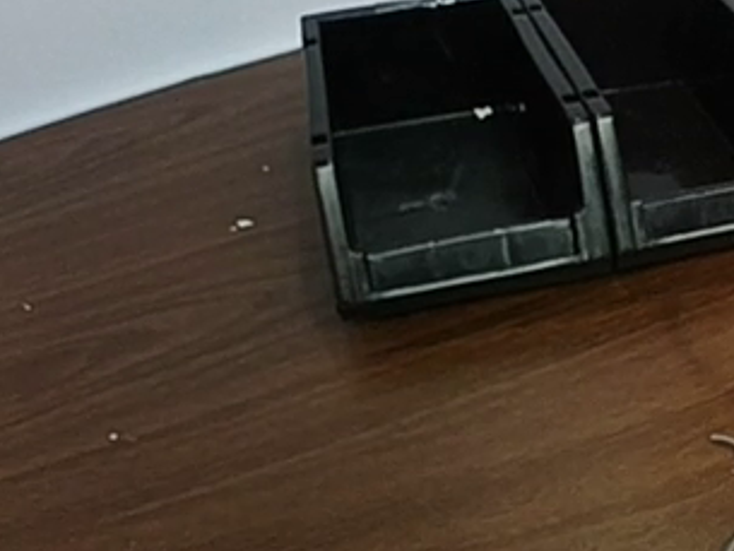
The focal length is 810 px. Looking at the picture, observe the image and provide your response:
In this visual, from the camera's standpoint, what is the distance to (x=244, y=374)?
14.23 inches

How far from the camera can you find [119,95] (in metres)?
0.58

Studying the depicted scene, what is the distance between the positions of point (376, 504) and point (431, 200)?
179 millimetres

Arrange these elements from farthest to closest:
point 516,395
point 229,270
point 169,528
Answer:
point 229,270 > point 516,395 > point 169,528

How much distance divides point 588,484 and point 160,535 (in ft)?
0.56

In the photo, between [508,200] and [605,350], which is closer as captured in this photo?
[605,350]

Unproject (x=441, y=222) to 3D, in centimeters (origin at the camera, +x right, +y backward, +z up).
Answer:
(3.8, -41.2, 2.7)

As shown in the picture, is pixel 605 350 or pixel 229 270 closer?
pixel 605 350

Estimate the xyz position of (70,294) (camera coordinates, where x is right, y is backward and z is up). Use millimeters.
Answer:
(-158, -414, -11)

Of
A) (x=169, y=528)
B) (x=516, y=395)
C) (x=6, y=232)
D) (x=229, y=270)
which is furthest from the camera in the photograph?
(x=6, y=232)

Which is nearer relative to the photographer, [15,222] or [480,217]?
[480,217]

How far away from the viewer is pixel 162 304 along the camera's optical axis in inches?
15.77

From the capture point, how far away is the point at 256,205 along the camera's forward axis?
44.5 centimetres

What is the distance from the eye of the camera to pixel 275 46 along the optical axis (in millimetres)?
596

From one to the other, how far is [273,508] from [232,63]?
38.5 cm

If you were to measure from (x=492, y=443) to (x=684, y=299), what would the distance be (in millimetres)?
118

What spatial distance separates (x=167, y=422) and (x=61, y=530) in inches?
2.66

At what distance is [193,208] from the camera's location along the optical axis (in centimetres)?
45.3

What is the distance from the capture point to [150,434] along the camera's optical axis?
1.127 feet

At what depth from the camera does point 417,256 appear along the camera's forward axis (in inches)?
13.42

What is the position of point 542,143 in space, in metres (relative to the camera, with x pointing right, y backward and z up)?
(0.089, -0.402, 0.067)

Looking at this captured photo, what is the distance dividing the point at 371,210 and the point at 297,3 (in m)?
0.23

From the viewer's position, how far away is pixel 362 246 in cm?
40.7
